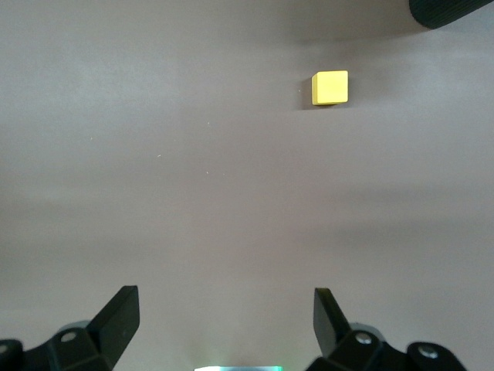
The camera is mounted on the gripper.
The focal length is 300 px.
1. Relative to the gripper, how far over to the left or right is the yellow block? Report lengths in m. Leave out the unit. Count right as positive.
+0.146
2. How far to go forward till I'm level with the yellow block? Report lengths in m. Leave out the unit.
0.343
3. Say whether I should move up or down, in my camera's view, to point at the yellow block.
up
